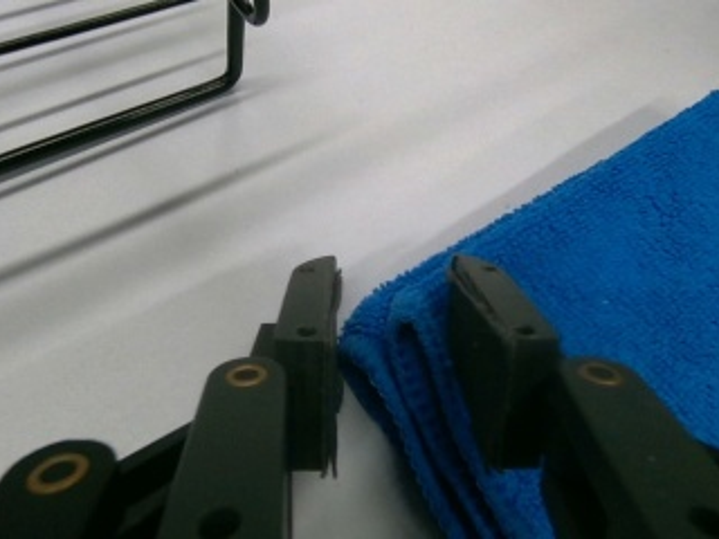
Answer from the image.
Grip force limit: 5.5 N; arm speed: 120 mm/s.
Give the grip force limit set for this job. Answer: 5.5 N
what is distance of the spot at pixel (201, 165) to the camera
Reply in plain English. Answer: It's 12.5 centimetres away.
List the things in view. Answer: A blue towel, part of a black wire rack and the dark gripper jaws are in view on a white surface.
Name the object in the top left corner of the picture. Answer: Part of a black wire rack
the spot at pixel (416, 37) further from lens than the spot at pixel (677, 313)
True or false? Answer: True.
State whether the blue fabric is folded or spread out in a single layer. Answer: It is folded, with several layers visible at its edge.
